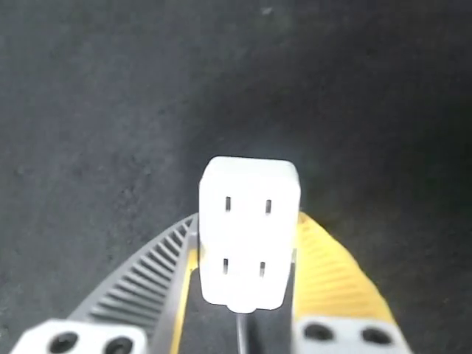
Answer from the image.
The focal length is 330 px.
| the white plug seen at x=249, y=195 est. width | 3 centimetres |
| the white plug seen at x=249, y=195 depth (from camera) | 10 centimetres |
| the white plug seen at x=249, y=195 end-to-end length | 6 centimetres |
